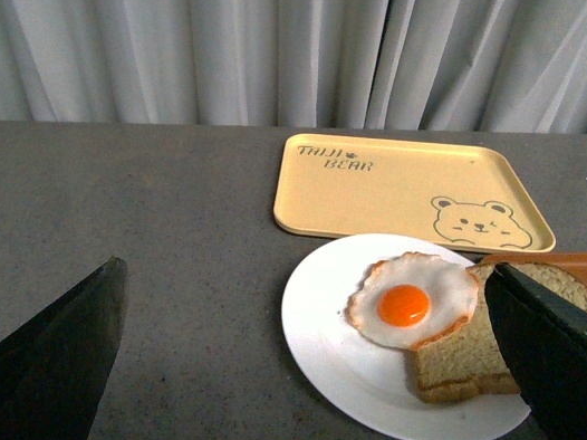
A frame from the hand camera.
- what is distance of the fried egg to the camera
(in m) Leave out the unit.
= 0.358
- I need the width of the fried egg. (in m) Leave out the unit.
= 0.100
